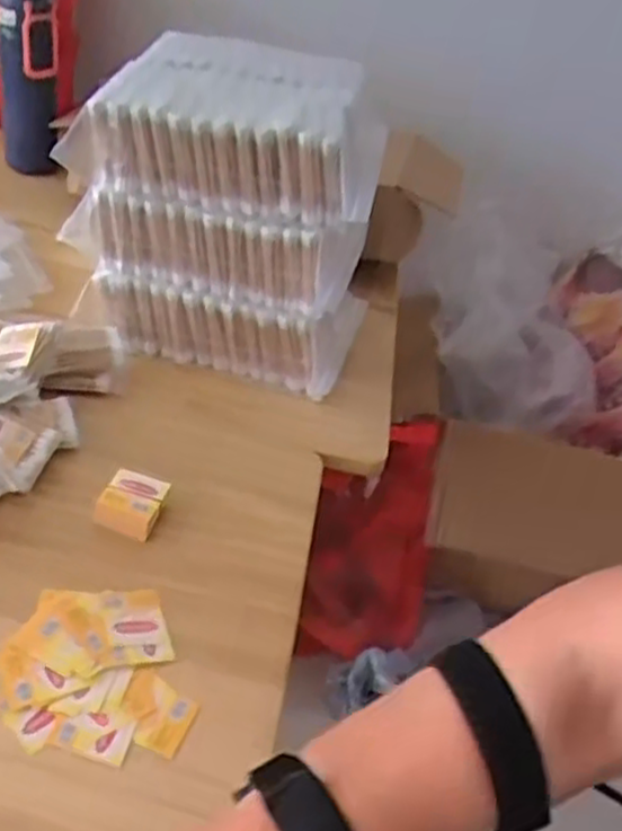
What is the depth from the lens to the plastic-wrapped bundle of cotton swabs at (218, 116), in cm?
71.4
